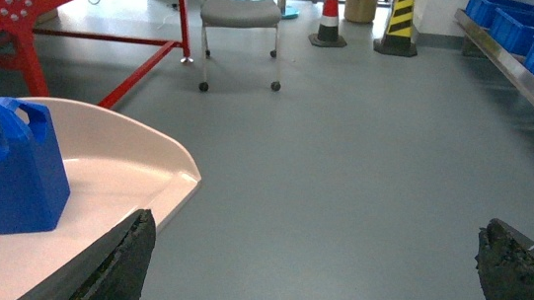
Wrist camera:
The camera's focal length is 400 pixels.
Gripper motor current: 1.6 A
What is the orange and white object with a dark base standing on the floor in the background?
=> A traffic cone
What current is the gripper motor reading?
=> The gripper motor current reads 1.6 A.
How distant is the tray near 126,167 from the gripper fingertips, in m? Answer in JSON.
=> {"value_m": 0.272}
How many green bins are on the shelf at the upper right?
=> The bins on that shelf are blue, not green.
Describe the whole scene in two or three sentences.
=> The view is of a smooth grey floor in what looks like a workshop or warehouse, with dark gripper fingers at the lower edges. On the left, a blue object sits on a large beige surface with a curved edge, near a red metal frame. In the background are a chair on casters, a traffic cone, a yellow and black striped post and a shelf with blue bins.
